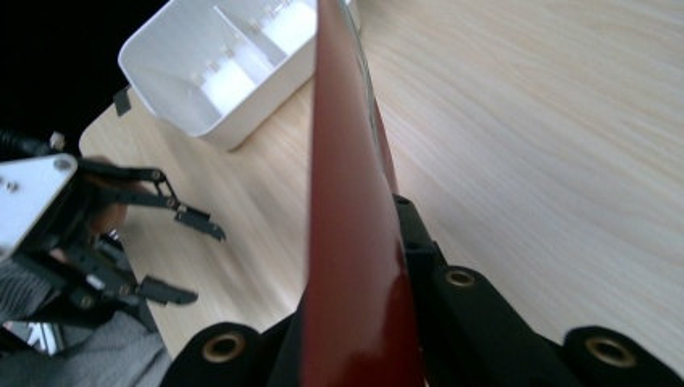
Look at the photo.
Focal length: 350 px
Q1. Need the camera-distance difference: the point at (297, 37) minus the point at (605, 124). Report lengths in meters. Use a full sentence.
A1. The depth of the point at (297, 37) exceeds that of the point at (605, 124) by 0.145 m.

Q2. Say whether the point at (533, 115) sits closer to the lens than the point at (536, 292) does. Write 1 for yes and 0 for no.
A2. 0

Q3. What's the camera's distance to the point at (176, 131)? Report lengths in meters. Use a full sentence.
A3. Along the camera's viewing axis, the point at (176, 131) is 0.438 m out.

